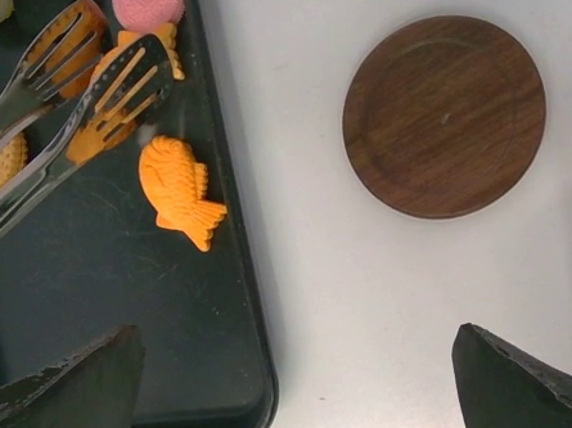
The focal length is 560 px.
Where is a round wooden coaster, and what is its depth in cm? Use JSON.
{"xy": [445, 100], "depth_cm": 24.4}
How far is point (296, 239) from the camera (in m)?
0.28
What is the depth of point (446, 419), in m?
0.27
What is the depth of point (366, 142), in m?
0.26
